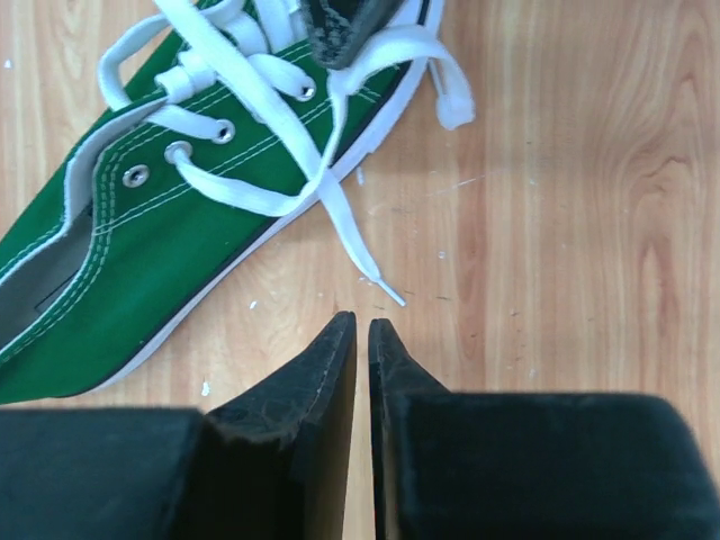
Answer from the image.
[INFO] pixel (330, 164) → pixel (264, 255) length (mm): 57
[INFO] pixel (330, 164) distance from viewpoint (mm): 202
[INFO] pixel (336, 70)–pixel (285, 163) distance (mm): 46
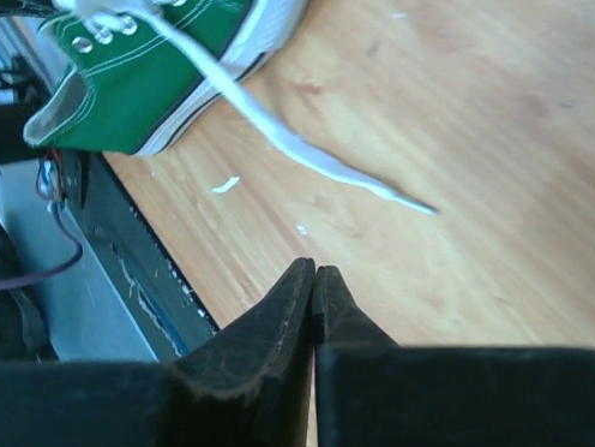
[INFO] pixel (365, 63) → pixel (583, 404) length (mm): 189
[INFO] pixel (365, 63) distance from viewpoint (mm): 204
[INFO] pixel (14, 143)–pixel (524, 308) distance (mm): 509
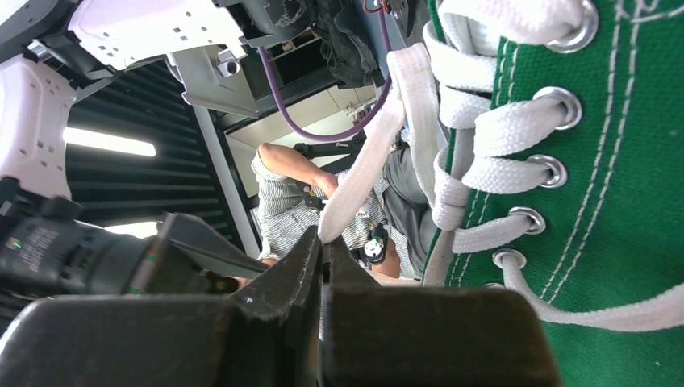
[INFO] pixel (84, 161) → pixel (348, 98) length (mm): 3011
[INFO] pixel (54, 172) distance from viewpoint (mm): 337
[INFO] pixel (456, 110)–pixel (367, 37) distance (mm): 688
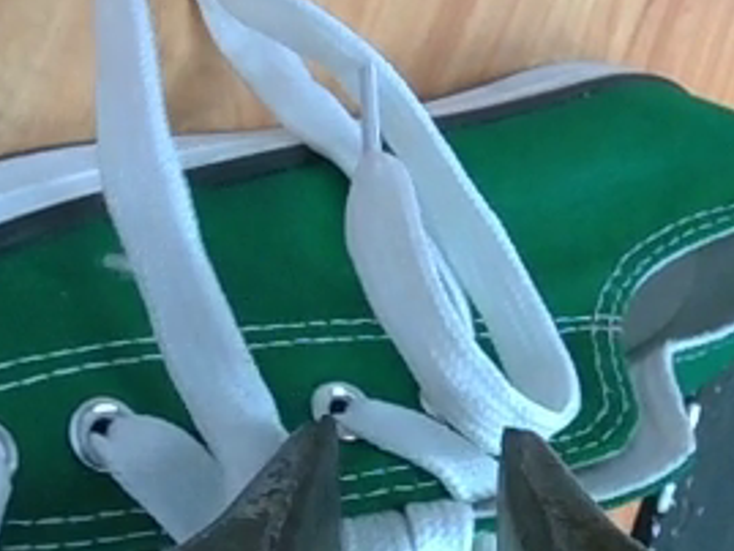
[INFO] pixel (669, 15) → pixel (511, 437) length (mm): 187
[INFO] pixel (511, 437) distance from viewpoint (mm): 140
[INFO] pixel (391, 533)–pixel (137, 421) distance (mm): 37
